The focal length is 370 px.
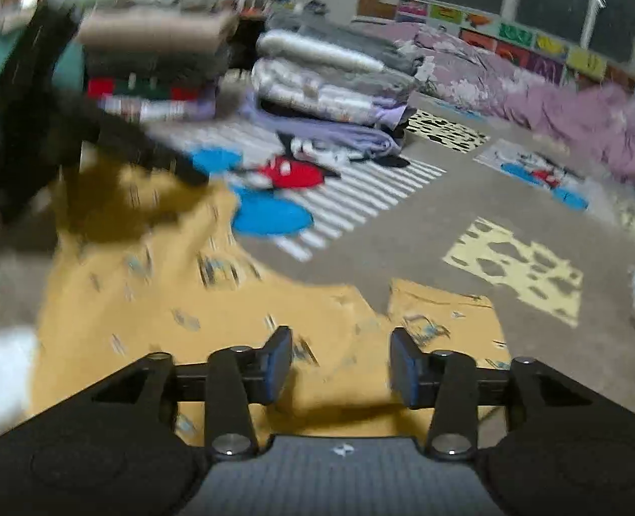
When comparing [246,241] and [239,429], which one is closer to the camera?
[239,429]

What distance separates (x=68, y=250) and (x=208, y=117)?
1.220 feet

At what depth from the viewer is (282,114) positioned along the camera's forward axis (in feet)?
1.876

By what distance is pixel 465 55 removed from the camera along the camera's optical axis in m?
1.292

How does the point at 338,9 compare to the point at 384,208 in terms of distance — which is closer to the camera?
the point at 384,208

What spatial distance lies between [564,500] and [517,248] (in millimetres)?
383

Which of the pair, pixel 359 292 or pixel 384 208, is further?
pixel 384 208

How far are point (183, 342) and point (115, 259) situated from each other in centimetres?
9.6

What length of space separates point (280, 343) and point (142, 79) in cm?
54.2

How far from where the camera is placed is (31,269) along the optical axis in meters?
0.228

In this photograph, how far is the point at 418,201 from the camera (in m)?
0.420

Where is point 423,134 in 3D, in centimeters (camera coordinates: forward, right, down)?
(69.9, 21.0, -24.6)

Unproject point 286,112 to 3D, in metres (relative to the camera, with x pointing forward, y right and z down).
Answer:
(0.567, -0.052, -0.232)

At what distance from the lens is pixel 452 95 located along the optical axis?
120.2 centimetres

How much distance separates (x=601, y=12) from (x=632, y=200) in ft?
3.431

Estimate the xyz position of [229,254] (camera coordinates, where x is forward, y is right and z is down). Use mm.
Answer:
(277, -66, -2)

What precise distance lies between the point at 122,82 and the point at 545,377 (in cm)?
62.4

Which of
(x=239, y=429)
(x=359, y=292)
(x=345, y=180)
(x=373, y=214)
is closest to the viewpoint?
(x=239, y=429)

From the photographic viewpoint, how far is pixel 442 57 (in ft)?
4.213

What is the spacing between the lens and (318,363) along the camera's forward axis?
0.187m

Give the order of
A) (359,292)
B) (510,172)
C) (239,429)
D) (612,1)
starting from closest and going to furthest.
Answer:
(239,429), (359,292), (510,172), (612,1)

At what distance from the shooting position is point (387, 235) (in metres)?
0.344

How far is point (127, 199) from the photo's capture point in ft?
1.011
